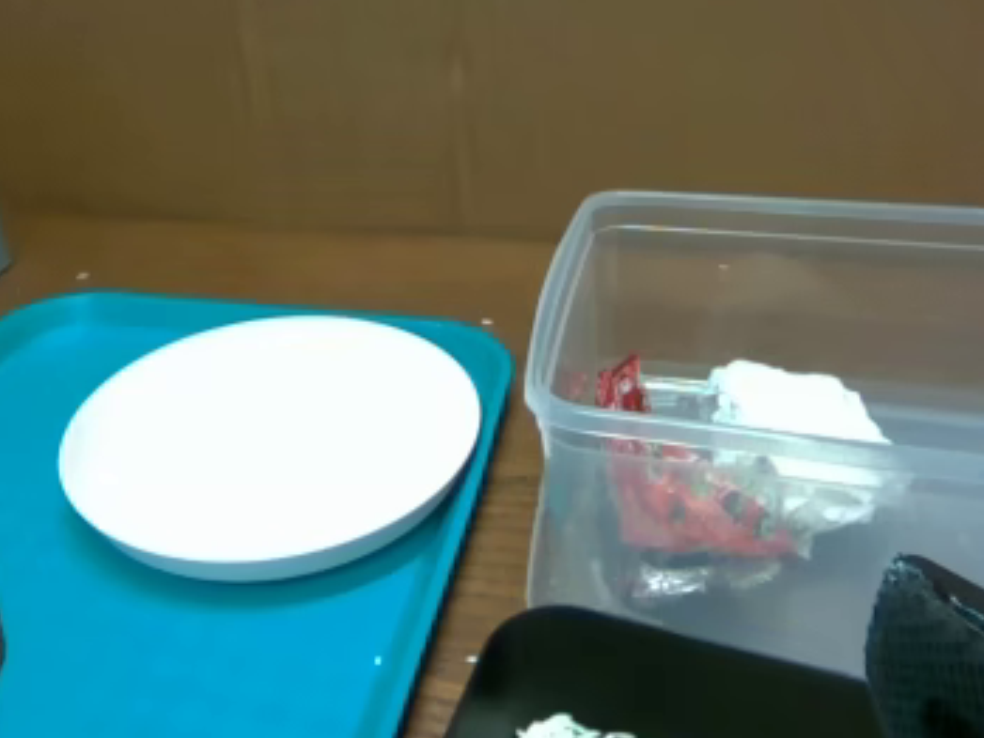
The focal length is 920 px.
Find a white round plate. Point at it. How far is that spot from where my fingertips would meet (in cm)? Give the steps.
Where the fingertips would meet: at (427, 602), depth ≈ 9.5 cm
White round plate: at (272, 443), depth ≈ 41.8 cm
Ahead = object depth - fingertip depth = 41.8 - 9.5 = 32.3 cm
Right of the fingertips ≈ -7.1 cm
Down from the fingertips ≈ 4.6 cm
Distance = √(ahead² + right² + down²) = √(32.3² + (-7.1)² + 4.6²) = 33.4 cm
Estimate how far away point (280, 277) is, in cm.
60.1
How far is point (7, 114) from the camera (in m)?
0.710
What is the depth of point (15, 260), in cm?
64.8
